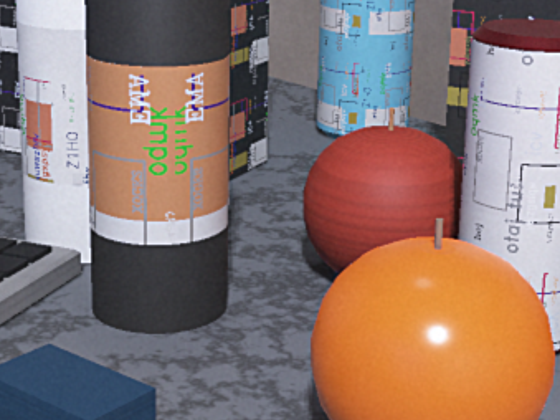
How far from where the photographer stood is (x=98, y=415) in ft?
1.141

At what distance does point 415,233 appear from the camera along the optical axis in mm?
509

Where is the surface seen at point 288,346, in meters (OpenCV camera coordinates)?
(0.004, 0.057, 0.486)

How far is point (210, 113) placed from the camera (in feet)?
1.559

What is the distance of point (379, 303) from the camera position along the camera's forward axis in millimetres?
365

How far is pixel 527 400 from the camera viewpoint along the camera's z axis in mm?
365

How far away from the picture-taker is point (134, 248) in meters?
0.484

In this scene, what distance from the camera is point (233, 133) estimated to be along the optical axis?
2.278 feet

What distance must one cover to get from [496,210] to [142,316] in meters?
0.154

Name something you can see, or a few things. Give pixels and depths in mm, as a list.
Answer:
- bottle (157, 76): 459 mm
- jar (365, 37): 761 mm

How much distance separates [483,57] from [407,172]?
79 mm

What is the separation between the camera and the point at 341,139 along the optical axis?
1.761 feet

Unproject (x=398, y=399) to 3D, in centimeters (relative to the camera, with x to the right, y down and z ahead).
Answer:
(3.7, 5.8, 35.7)
